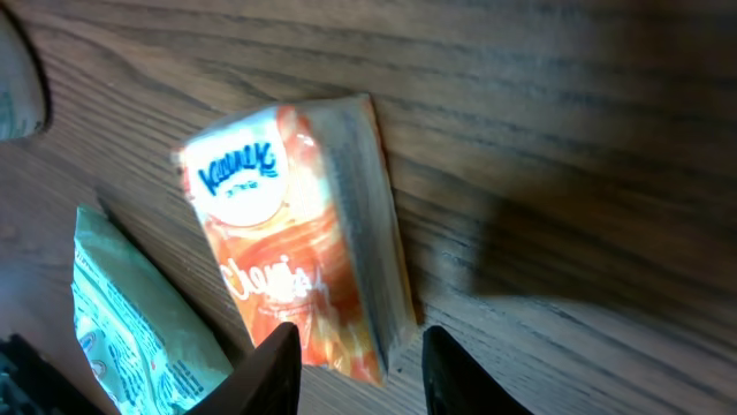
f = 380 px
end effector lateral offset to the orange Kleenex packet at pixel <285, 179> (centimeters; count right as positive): -2
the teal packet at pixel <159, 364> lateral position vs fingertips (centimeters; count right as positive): -9
